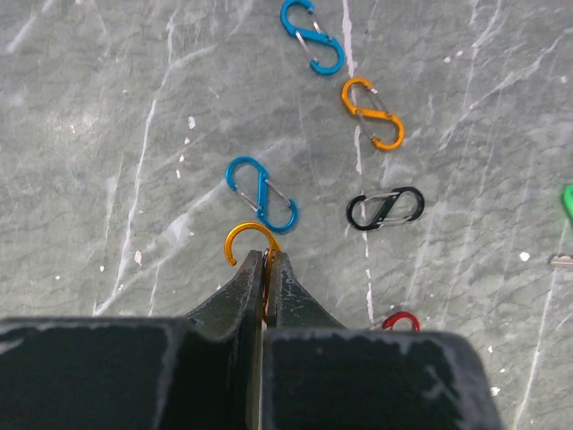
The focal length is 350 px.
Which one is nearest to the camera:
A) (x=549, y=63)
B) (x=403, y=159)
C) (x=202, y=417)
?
(x=202, y=417)

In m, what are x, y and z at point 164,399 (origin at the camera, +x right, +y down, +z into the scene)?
(-0.012, 0.018, 0.034)

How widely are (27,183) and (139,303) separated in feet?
0.289

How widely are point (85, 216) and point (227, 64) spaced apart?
0.389 feet

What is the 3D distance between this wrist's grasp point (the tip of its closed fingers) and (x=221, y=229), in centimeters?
6.9

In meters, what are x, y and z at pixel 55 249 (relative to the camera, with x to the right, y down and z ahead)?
(-0.125, 0.017, 0.189)

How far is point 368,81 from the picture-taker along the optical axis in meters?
0.218

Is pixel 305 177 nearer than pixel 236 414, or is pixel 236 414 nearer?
pixel 236 414

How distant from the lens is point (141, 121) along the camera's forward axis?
0.198m

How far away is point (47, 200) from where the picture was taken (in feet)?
0.619

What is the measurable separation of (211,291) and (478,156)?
19.6 centimetres

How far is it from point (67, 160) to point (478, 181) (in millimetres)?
255

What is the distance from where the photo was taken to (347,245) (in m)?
0.219

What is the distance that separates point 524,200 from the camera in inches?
9.55

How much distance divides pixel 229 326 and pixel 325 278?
5.83 inches

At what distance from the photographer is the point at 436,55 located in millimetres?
232

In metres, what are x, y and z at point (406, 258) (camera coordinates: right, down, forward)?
(0.078, 0.026, 0.226)

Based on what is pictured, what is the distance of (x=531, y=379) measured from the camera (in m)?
0.242

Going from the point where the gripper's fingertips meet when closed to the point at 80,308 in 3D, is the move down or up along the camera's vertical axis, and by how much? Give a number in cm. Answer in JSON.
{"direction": "down", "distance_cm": 3.1}

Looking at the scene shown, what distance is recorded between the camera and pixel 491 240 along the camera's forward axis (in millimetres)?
238

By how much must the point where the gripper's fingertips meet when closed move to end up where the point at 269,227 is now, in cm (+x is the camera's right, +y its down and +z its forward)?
(-1.0, -1.3, 6.0)

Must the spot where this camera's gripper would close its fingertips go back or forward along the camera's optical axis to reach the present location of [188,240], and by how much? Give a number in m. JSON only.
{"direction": "forward", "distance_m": 0.052}

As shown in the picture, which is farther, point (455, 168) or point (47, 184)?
point (455, 168)

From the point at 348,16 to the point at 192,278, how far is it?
189 mm

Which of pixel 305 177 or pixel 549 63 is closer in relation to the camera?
pixel 305 177

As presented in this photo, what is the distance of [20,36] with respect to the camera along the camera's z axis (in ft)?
0.614

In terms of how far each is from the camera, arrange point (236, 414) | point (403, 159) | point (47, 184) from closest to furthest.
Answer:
point (236, 414)
point (47, 184)
point (403, 159)
